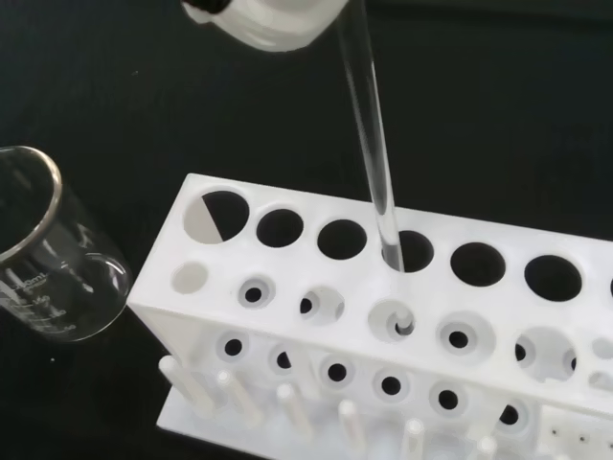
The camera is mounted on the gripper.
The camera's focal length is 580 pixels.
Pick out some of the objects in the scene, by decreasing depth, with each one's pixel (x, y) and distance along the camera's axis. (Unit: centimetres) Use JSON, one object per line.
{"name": "glass beaker", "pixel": [61, 276], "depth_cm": 28.9}
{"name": "white test tube rack", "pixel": [281, 315], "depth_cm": 23.6}

